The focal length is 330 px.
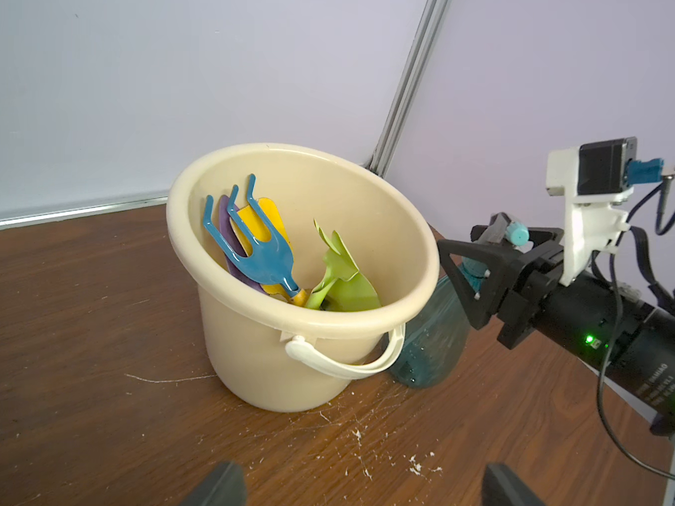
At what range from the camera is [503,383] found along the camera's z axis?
44.6 centimetres

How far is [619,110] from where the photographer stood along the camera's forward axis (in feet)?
1.567

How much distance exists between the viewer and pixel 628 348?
8.02 inches

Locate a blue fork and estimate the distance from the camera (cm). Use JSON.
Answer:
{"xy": [263, 260], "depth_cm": 31.2}

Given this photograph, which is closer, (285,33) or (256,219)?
(256,219)

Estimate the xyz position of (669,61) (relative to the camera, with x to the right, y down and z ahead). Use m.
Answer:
(0.437, -0.235, 0.430)

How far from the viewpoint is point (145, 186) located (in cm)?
52.6

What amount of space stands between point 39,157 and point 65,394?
0.921ft

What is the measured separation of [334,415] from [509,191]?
507 millimetres

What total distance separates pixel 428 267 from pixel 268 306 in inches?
5.64

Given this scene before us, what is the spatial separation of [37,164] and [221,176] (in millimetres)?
294

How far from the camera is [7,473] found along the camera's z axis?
26.1 centimetres

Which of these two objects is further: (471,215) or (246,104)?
(471,215)

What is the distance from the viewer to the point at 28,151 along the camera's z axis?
0.423 metres

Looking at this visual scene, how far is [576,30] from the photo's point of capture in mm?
508

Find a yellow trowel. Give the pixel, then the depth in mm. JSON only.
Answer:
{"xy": [258, 227], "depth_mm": 324}

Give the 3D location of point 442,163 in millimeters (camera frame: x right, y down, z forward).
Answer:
(233, -181, 735)

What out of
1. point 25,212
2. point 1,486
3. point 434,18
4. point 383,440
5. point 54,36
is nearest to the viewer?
point 1,486

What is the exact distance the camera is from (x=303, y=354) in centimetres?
22.4

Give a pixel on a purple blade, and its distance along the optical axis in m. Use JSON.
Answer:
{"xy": [224, 214], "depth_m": 0.292}

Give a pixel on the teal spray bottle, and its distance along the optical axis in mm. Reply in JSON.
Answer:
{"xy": [429, 347], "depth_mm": 355}
